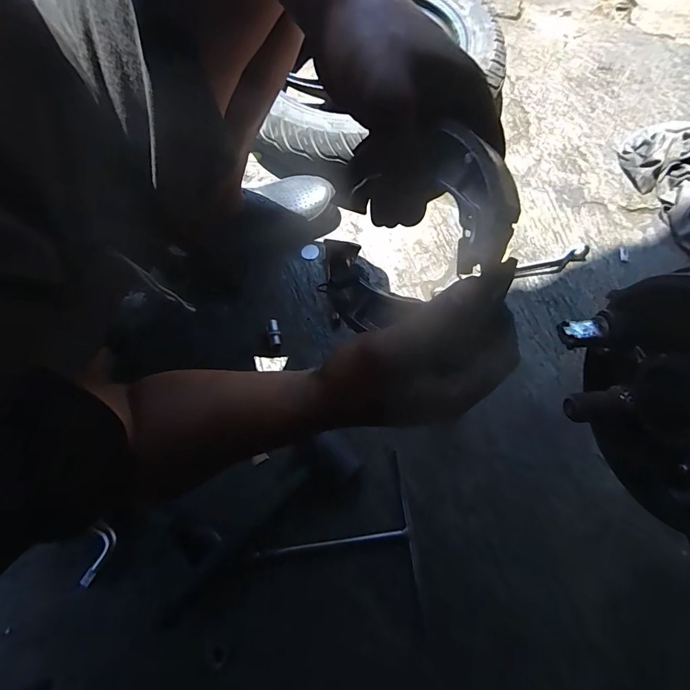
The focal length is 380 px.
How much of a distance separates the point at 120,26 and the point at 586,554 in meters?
0.692

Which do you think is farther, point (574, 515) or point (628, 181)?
point (628, 181)

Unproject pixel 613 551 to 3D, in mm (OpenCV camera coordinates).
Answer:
(320, 246, 448)

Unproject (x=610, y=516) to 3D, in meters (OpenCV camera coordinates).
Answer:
(0.323, 0.208, 0.456)

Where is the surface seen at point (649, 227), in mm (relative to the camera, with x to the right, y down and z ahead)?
(482, -186, 596)

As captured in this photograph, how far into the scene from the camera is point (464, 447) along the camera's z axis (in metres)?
0.491

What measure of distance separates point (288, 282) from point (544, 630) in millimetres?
548

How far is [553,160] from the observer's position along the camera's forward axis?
654 millimetres

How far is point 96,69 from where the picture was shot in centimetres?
30.1

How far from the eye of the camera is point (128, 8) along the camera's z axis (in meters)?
0.277

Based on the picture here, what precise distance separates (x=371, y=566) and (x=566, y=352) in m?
0.378

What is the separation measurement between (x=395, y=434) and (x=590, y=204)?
19.70 inches

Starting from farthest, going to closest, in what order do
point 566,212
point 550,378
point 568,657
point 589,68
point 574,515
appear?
point 589,68
point 566,212
point 550,378
point 574,515
point 568,657

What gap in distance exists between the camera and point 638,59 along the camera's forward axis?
728mm

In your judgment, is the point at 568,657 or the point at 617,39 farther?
the point at 617,39

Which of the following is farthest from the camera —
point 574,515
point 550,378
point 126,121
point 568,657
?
point 550,378

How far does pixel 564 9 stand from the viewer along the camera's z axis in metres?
0.809

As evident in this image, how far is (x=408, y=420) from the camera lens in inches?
9.31

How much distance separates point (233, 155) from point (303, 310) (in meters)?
0.237

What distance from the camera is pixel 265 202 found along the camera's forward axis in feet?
1.878

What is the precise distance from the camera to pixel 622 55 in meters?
0.738

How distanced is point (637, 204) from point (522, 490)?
503mm

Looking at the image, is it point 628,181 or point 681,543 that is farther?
point 628,181
